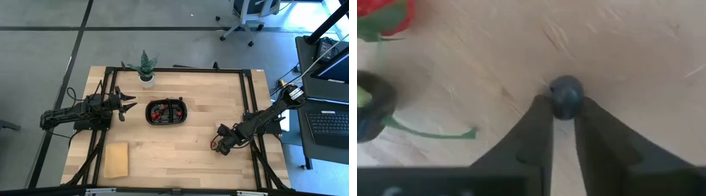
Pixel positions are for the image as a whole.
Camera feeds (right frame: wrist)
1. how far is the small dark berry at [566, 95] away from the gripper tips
roughly 1cm
